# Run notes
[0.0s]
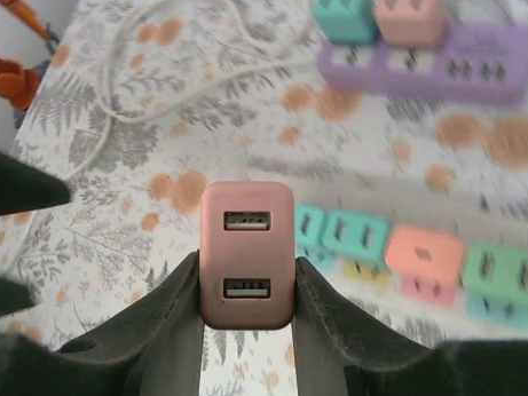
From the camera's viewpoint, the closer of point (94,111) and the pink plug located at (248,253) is the pink plug located at (248,253).
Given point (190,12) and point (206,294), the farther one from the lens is point (190,12).
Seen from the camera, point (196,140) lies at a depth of 47.5 centimeters.
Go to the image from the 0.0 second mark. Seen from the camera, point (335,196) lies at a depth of 34.3 centimeters.
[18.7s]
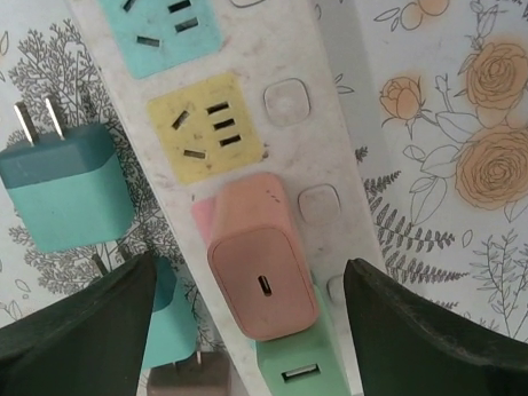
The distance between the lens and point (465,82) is 19.0 centimeters.
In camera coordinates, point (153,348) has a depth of 20.6 centimeters.
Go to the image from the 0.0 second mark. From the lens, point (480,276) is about 23.6 centimeters away.
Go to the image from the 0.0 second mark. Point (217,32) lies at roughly 50.8 centimeters from the camera.
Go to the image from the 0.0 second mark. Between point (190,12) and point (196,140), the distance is 17.6 centimeters.
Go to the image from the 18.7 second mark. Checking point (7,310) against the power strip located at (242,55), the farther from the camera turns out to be point (7,310).
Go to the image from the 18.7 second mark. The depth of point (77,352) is 8.3 centimeters.
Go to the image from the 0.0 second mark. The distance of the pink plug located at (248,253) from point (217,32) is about 43.9 centimeters.
